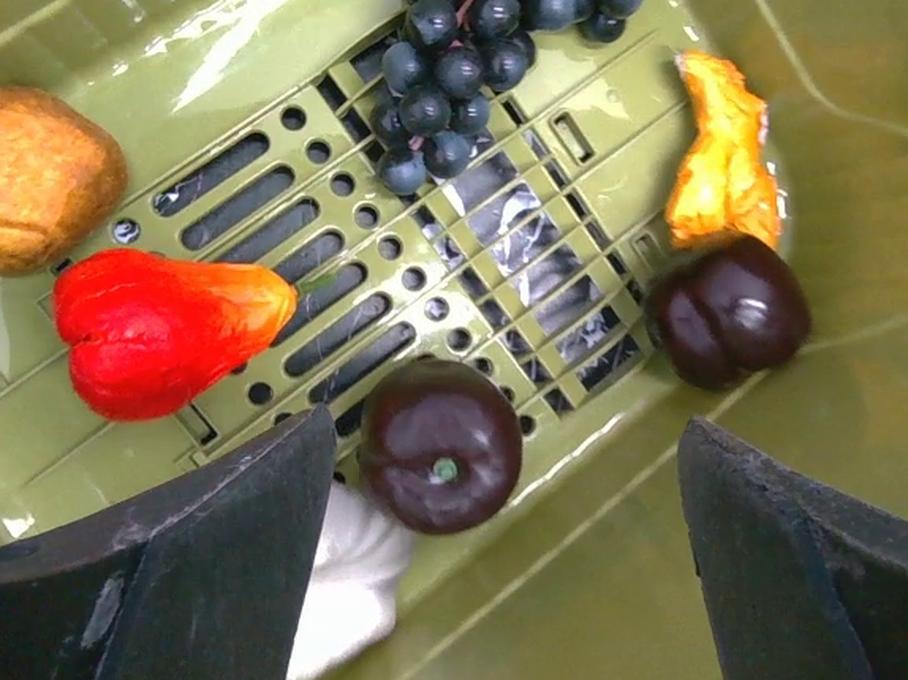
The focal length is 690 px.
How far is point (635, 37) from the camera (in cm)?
30.0
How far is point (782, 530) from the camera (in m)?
0.092
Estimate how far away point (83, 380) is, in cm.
20.7
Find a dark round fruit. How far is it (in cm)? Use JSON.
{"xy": [442, 438], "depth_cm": 23.2}
